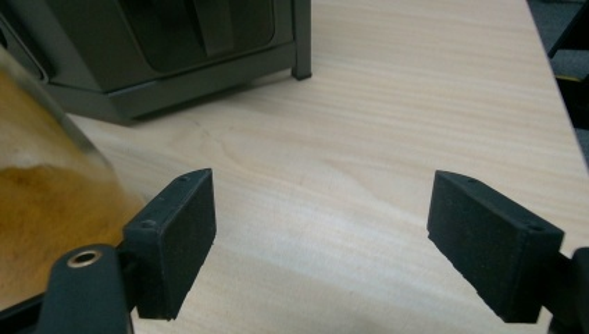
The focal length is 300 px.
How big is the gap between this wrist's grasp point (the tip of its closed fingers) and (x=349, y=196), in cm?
3.4

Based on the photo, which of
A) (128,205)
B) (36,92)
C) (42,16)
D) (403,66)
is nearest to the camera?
(36,92)

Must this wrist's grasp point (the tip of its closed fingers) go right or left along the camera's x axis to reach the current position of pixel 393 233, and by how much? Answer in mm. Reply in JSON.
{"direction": "right", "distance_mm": 34}

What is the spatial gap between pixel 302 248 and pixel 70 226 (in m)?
0.080

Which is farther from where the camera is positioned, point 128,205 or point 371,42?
point 371,42

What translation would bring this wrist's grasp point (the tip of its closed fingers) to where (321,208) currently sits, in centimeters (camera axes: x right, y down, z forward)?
(0.4, 1.2, 2.5)

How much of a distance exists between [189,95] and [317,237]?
0.110 m

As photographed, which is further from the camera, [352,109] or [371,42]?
[371,42]

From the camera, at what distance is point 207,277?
11.6cm

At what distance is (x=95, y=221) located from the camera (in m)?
0.095

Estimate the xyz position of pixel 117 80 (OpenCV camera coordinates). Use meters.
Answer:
(-0.088, -0.043, 0.150)

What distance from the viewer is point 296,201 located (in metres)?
0.140

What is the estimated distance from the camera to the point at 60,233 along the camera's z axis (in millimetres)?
89

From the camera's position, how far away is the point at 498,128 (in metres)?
0.171

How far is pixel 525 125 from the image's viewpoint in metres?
0.172

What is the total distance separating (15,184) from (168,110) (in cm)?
11.8

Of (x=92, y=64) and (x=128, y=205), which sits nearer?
(x=128, y=205)

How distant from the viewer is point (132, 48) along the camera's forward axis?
0.144m

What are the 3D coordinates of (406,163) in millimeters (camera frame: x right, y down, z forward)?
(57, -2, 154)

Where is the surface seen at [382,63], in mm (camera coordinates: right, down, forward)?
(65, -75, 219)

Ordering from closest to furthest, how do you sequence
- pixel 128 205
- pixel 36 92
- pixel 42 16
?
pixel 36 92 → pixel 128 205 → pixel 42 16

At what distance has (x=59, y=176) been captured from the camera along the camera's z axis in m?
0.083

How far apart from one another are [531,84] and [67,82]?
281mm

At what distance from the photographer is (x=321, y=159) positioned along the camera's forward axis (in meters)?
0.157

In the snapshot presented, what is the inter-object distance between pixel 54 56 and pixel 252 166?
10.9 cm

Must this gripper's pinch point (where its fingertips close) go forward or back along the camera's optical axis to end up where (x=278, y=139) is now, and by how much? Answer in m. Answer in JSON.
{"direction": "forward", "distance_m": 0.055}

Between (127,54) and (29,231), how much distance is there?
95 millimetres
